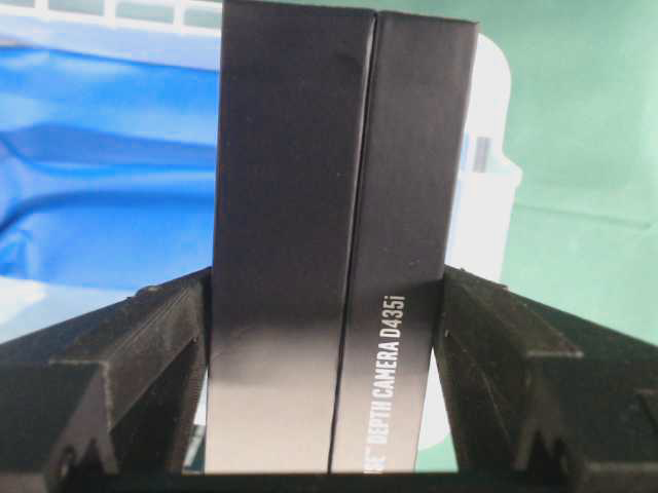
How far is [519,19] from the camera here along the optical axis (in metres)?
0.430

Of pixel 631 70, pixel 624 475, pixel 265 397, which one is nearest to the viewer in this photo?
pixel 624 475

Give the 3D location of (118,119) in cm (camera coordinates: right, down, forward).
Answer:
(-13.2, -8.7, 42.7)

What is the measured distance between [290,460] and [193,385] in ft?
0.110

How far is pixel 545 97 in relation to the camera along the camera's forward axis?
0.438 metres

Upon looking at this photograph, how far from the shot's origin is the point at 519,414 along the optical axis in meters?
0.105

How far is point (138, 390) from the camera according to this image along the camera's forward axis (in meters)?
0.112

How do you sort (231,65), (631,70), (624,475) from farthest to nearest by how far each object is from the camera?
(631,70) → (231,65) → (624,475)

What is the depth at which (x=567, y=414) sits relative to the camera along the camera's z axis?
8.6cm

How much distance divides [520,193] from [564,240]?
45 mm

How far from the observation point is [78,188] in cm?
43.7

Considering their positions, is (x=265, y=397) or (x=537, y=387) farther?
(x=265, y=397)

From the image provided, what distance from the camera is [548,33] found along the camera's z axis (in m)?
0.431

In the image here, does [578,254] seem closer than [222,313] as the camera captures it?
No

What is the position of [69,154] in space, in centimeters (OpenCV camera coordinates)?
(-16.6, -6.6, 43.4)

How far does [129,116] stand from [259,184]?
0.319m

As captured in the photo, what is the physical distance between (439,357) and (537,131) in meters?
0.334

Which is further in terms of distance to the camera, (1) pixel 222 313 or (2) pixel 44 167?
(2) pixel 44 167

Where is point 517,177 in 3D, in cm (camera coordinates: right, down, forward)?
(8.5, -3.5, 29.4)

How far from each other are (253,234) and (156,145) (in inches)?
12.30

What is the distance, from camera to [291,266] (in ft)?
0.467

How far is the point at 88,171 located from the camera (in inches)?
17.14

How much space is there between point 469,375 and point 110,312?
0.226 feet
